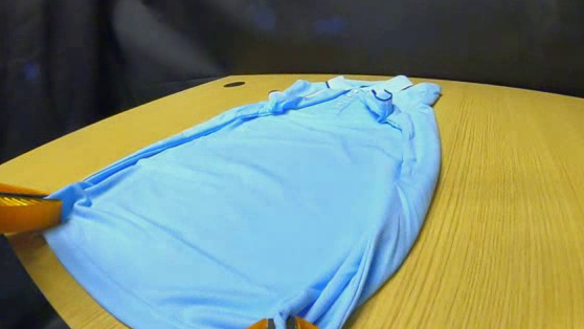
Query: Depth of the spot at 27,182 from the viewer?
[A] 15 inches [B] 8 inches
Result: [A] 15 inches
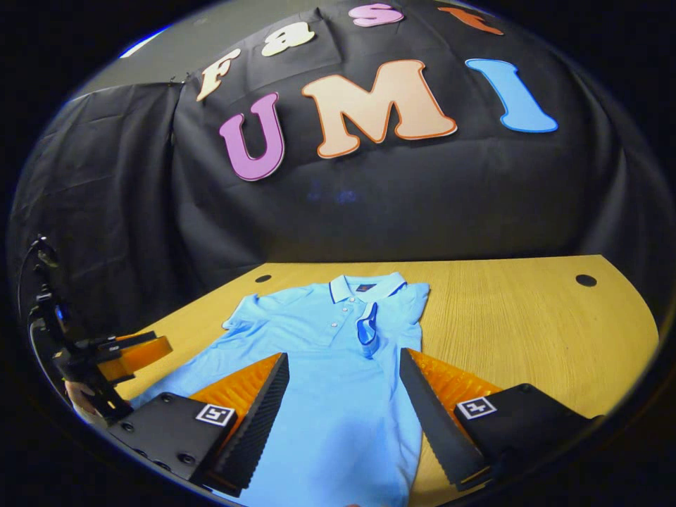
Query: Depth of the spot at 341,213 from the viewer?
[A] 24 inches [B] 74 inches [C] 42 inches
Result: [A] 24 inches
